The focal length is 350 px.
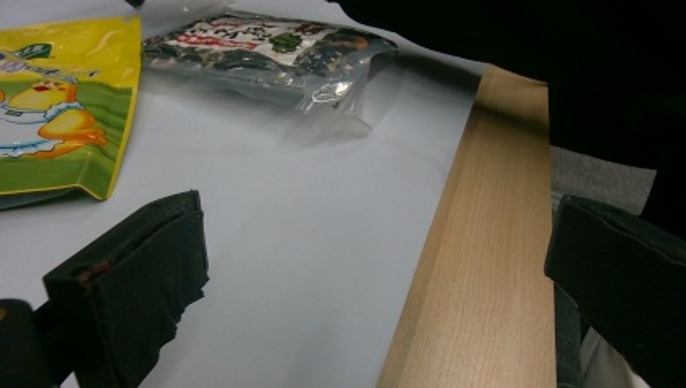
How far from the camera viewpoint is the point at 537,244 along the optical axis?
0.220m

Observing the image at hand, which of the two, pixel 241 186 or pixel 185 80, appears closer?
pixel 241 186

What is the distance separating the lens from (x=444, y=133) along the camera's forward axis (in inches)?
10.50

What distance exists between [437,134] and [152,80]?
0.223 meters

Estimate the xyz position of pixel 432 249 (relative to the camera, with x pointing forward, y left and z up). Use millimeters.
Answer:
(208, -53, -33)

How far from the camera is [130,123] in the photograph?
0.707 feet

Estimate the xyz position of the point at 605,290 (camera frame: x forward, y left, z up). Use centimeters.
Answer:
(7.2, -5.5, -2.0)

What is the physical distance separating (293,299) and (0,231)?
13.6 centimetres

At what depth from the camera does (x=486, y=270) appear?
0.200 metres

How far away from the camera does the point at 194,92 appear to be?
0.263 m

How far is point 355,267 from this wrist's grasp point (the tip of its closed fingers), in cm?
6.2

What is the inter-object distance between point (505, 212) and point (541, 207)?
3.1cm

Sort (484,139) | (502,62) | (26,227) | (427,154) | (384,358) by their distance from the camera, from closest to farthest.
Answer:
(384,358) < (26,227) < (427,154) < (502,62) < (484,139)

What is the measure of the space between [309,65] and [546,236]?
0.664ft

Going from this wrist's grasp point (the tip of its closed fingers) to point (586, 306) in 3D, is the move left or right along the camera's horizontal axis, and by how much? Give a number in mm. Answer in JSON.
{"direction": "right", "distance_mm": 45}

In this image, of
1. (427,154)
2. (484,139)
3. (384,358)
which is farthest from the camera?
(484,139)

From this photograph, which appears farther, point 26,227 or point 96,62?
point 96,62

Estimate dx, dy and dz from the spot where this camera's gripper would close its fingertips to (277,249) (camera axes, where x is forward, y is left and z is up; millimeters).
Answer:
(56, 41, -19)

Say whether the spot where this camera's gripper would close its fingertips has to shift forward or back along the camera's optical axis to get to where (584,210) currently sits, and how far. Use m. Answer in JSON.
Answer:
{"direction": "back", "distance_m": 0.037}

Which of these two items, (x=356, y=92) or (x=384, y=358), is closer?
(x=384, y=358)

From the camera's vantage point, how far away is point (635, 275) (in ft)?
0.217

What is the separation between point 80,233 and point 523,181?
28.2cm

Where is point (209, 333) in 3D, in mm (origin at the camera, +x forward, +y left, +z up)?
(136, 52, -54)

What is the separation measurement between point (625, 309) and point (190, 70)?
28.4 cm

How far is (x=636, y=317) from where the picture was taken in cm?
6.7

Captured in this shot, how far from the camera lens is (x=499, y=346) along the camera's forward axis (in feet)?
0.548

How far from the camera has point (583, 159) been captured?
1387 mm
